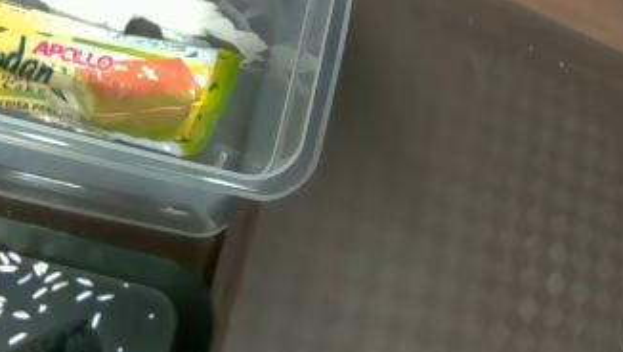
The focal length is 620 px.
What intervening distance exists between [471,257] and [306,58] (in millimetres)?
163

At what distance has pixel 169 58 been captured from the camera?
28.4cm

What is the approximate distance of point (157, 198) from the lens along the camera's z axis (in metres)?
0.284

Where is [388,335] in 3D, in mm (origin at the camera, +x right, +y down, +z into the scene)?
(40, 80, 317)

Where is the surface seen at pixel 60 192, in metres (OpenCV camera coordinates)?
(-0.107, 0.006, 0.279)

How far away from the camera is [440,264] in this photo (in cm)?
33.5

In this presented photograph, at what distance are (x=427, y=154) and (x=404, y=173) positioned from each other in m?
0.019

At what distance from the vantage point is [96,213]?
0.285 meters

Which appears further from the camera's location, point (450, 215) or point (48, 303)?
point (450, 215)

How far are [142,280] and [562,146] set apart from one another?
25.9 centimetres

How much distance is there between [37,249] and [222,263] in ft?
0.256

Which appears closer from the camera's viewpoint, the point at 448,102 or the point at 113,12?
the point at 113,12

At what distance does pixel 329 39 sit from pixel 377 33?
0.439 ft

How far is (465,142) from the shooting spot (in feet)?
1.169

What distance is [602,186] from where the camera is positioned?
38.3 centimetres

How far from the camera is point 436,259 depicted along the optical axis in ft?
1.098

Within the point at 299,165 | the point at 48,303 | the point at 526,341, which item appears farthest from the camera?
the point at 526,341

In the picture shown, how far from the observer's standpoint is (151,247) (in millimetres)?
290

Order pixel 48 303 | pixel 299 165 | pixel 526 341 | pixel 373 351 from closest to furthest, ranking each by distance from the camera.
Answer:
1. pixel 299 165
2. pixel 48 303
3. pixel 373 351
4. pixel 526 341

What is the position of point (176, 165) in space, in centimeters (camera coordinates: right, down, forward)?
(-4.3, -0.4, 20.6)

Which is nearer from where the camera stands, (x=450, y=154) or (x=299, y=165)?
(x=299, y=165)

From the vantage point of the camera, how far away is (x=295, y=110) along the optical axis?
0.236 m

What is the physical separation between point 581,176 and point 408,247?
5.27 inches
